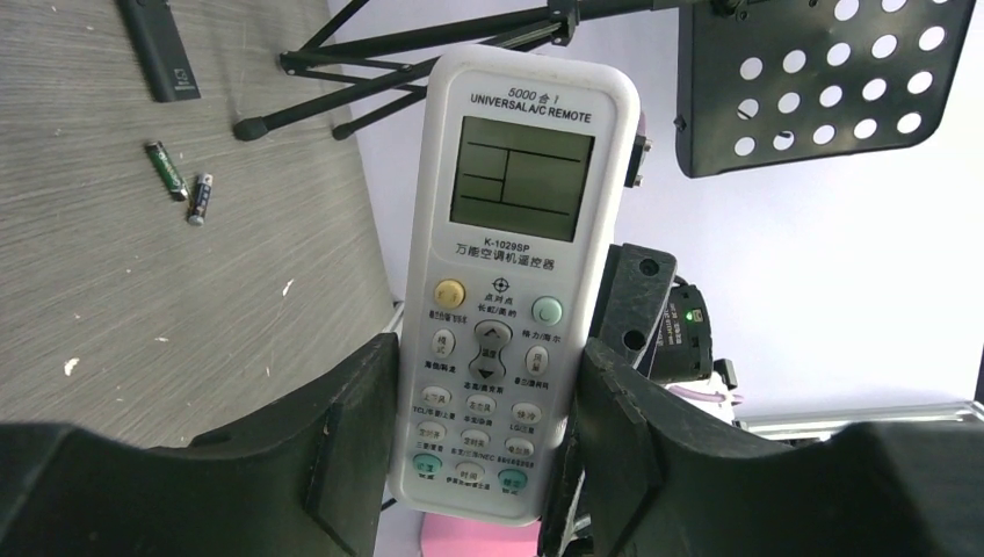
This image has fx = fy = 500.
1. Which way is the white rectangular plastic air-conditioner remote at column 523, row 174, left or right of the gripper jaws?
right
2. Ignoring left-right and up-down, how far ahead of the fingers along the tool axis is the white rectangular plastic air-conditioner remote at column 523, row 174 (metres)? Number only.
0.012
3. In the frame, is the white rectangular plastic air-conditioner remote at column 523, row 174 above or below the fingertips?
above
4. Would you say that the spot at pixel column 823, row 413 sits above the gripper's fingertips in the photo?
no
